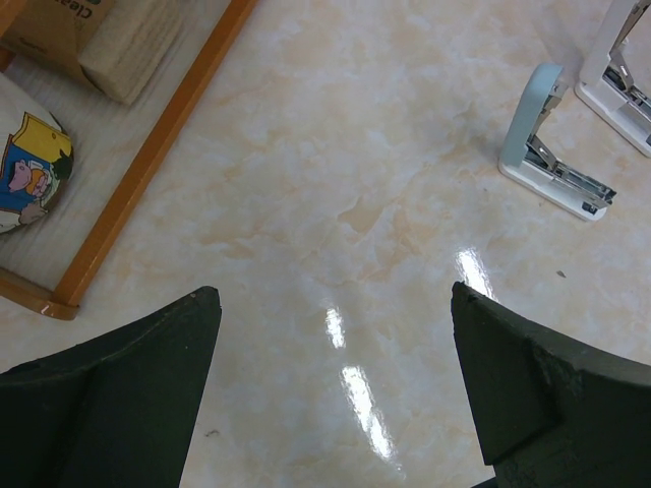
The surface at (263, 418) lies at roughly 322 mm from the camera.
Going straight from the surface at (477, 185) to the surface at (366, 224) covers 111 mm.
Looking through the camera, the surface at (366, 224) is about 357 mm away.
